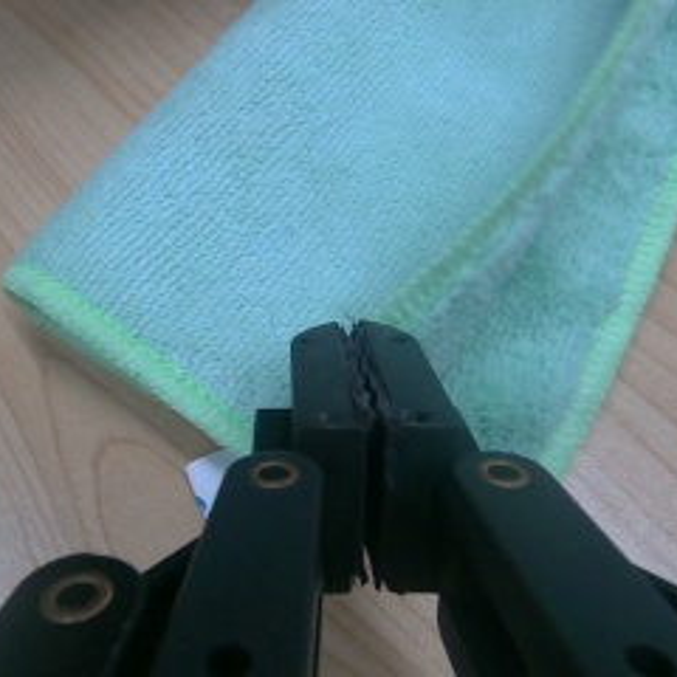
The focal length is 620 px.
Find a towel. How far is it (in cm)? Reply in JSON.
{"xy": [410, 165], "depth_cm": 15.9}
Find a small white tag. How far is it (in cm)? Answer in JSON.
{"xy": [201, 478], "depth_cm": 12.3}
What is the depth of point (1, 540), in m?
0.130
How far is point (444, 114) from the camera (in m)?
0.165
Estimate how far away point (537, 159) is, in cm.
14.8
